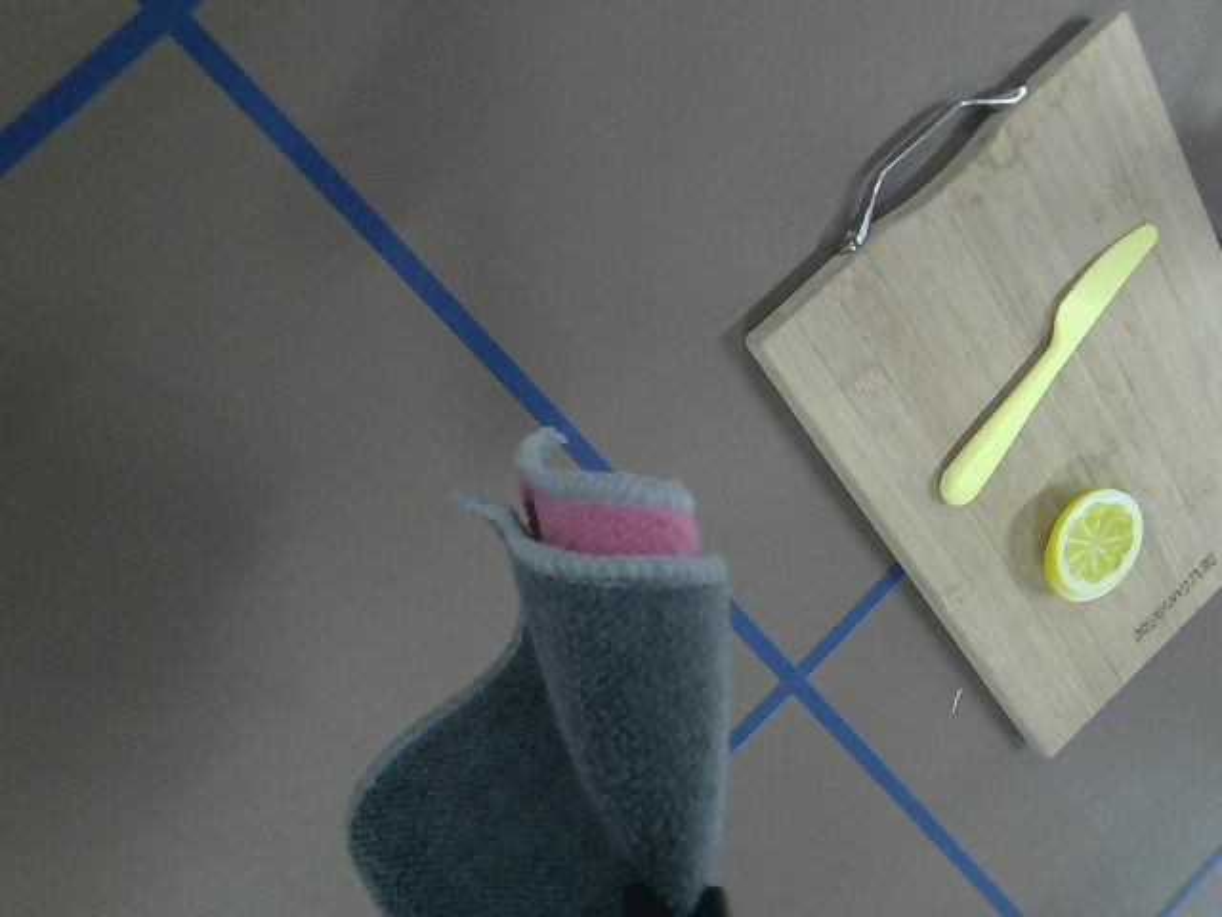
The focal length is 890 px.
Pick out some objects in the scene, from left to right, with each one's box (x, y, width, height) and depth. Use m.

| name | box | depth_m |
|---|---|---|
| wooden cutting board | [747, 15, 475, 742] | 0.412 |
| yellow knife | [939, 224, 218, 280] | 0.437 |
| lemon half | [1044, 489, 100, 113] | 0.462 |

